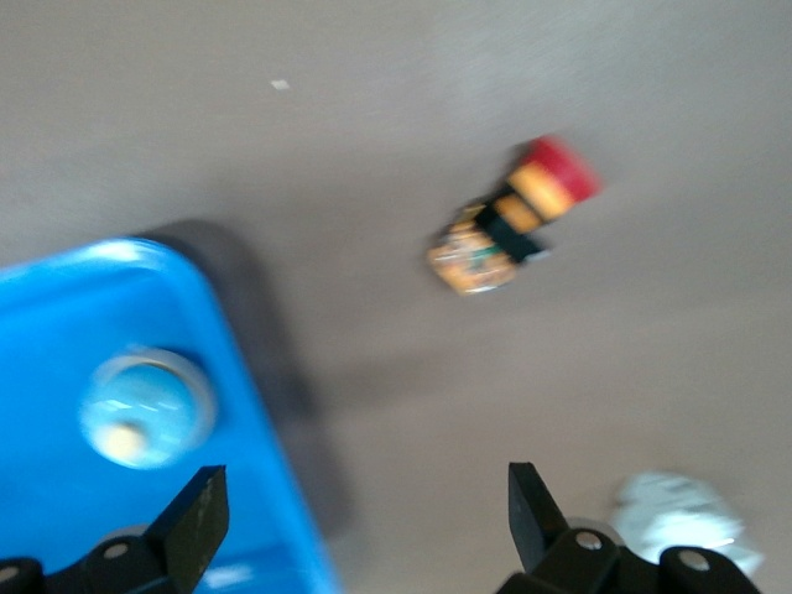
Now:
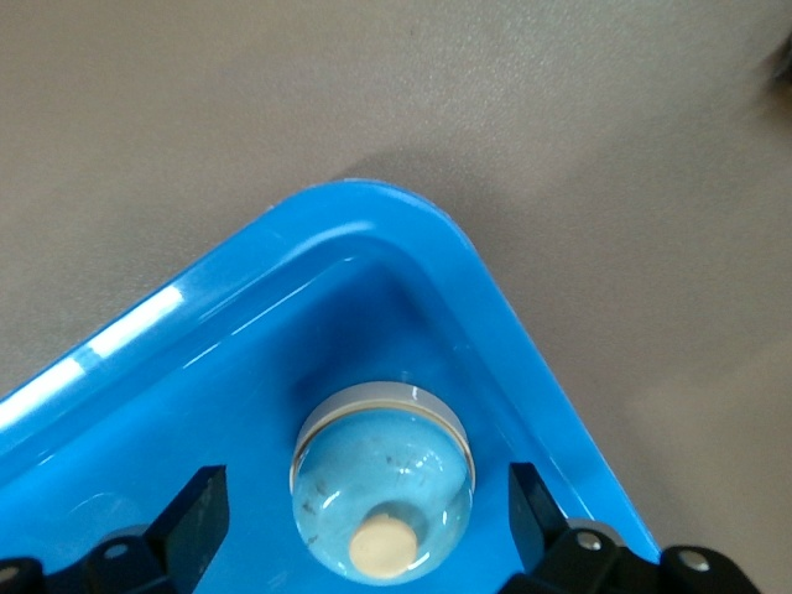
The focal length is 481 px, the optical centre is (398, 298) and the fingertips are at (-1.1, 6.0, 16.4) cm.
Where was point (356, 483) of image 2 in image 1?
[124, 405]
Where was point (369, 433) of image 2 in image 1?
[141, 380]
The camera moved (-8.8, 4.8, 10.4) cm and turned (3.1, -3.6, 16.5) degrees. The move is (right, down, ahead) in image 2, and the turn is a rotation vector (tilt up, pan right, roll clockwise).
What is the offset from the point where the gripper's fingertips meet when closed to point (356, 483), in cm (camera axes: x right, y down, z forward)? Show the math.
Match in image 1: (124, 405)
Lens distortion: small
With the camera's turn undone = (124, 405) rotated by (-3.1, 3.6, -16.5) degrees = (202, 497)
Shift in x = 202 − 356 = -154 px
Pixels from centre = 202 − 398 = -196 px
Depth = (focal length × move right − pixels from centre × move ahead) / shift = (481 × (-8.8) − (-196) × 10.4) / (-154) = (-4232.8 − (-2038.4)) / (-154) = -2194.4 / (-154) = 14.2 cm
Right of the camera = (x − centre x) × depth / focal length = (356 − 398) × 14.2 / 481 = -1.2 cm
Down from the camera = (y − centre y) × depth / focal length = (483 − 298) × 14.2 / 481 = 5.5 cm
From the fingertips = (right, down, depth) − fingertips = (-1.2, 5.5, 14.2) − (-1.1, 6.0, 16.4) = (-0.1, -0.5, -2.2) cm
Between the fingers? yes
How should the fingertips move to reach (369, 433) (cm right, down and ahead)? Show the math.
Match in image 1: (141, 380)
Lens distortion: small
With the camera's turn undone = (141, 380) rotated by (-3.1, 3.6, -16.5) degrees = (211, 469)
Shift in x = 211 − 369 = -158 px
Pixels from centre = 211 − 398 = -187 px
Depth = (focal length × move right − pixels from centre × move ahead) / shift = (481 × (-8.8) − (-187) × 10.4) / (-158) = (-4232.8 − (-1944.8)) / (-158) = -2288 / (-158) = 14.5 cm
Right of the camera = (x − centre x) × depth / focal length = (369 − 398) × 14.5 / 481 = -0.9 cm
Down from the camera = (y − centre y) × depth / focal length = (433 − 298) × 14.5 / 481 = 4.1 cm
From the fingertips = (right, down, depth) − fingertips = (-0.9, 4.1, 14.5) − (-1.1, 6.0, 16.4) = (0.2, -1.9, -1.9) cm
Between the fingers? no
